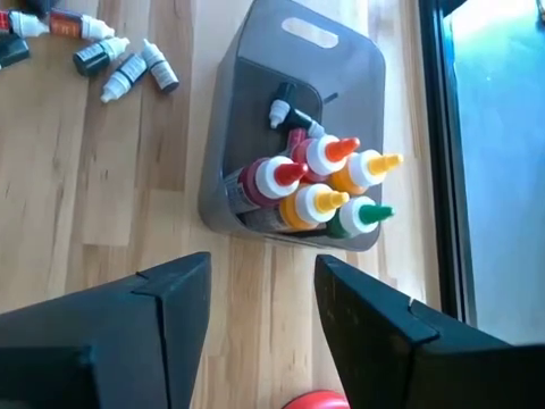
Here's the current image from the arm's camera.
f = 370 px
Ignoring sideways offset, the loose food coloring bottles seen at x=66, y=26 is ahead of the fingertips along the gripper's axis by 221mm.
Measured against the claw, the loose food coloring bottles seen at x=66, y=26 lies left.
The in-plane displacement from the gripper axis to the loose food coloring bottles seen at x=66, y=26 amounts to 142mm to the left and 86mm up.
